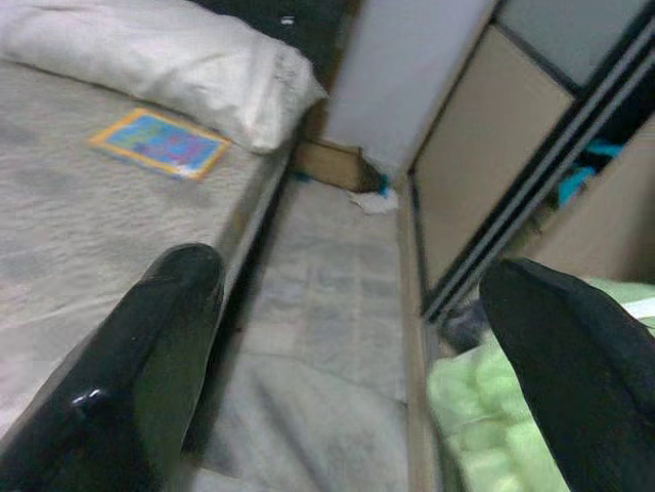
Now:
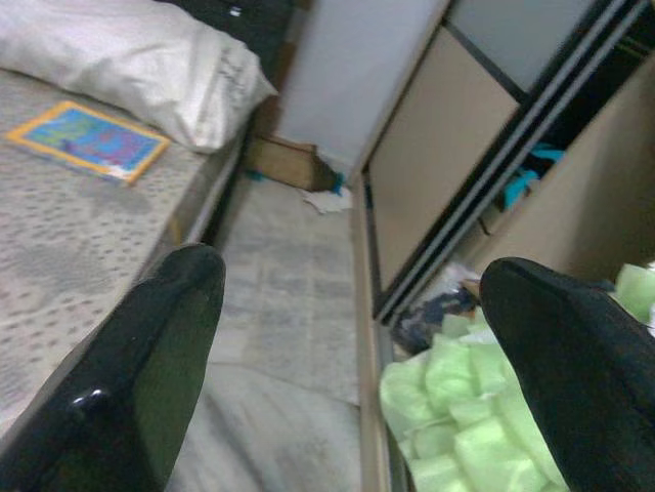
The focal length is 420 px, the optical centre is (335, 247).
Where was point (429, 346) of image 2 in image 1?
[478, 344]
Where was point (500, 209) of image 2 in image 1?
[553, 207]
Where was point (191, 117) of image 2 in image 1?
[249, 120]
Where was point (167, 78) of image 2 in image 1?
[228, 84]
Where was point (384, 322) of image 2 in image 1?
[431, 320]
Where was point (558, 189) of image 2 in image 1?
[615, 185]
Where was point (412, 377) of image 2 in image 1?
[462, 373]
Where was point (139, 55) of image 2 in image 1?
[203, 64]
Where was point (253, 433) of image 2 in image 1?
[303, 422]
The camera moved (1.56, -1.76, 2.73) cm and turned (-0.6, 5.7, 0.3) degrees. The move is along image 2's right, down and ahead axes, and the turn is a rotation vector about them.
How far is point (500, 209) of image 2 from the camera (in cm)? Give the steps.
Same point in image 1: (553, 207)
Lens distortion: small
Without the rotation = (553, 207) rotated by (0.6, -5.7, -0.3) degrees = (502, 203)
Parallax in y = 203 − 209 = -6 px, too small to triangulate
Depth by eye ≈ 104.1 cm
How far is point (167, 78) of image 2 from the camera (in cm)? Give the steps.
Same point in image 1: (228, 84)
Lens distortion: small
Without the rotation = (228, 84) rotated by (0.6, -5.7, -0.3) degrees = (181, 74)
Parallax in x = 181 − 167 = 14 px
Pixels from centre = 181 − 335 = -154 px
Depth = (focal length × move right − pixels from centre × move ahead) / parallax = (420 × 1.56 − (-154) × 2.73) / 14 = (655.2 − (-420.42)) / 14 = 1075.62 / 14 = 76.8 cm
